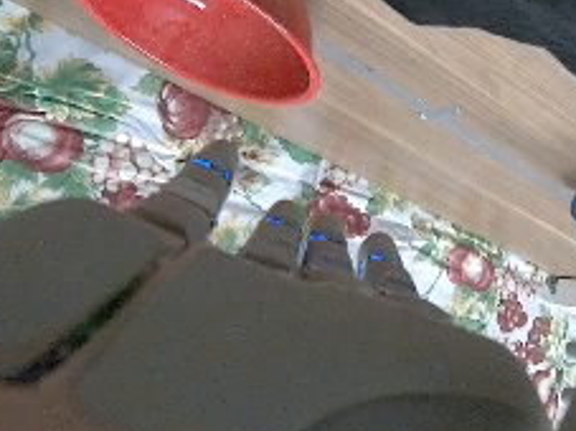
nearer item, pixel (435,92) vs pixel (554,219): Pixel (435,92).
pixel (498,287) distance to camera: 862 millimetres.
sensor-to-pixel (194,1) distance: 416 millimetres.
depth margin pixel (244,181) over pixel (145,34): 284 millimetres.
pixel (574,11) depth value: 201 millimetres.
